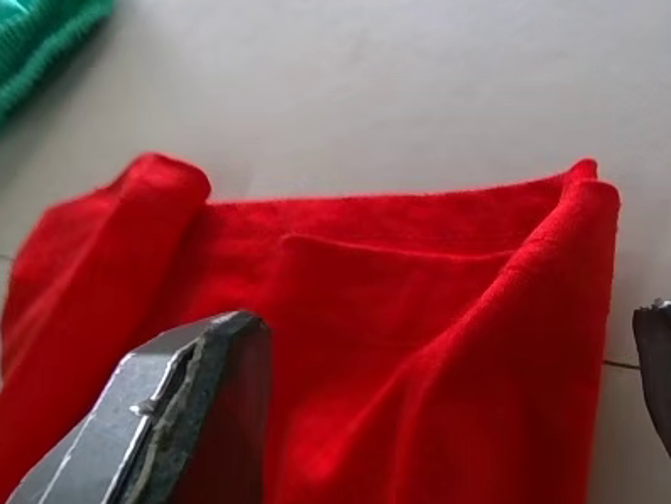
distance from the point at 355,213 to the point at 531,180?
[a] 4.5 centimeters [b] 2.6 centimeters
a

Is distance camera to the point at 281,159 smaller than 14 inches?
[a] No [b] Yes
b

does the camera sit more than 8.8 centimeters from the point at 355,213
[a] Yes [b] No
a

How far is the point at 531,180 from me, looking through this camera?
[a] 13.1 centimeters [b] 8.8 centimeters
a

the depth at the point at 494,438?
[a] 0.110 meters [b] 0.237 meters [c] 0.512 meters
a

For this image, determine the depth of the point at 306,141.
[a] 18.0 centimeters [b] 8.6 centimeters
a

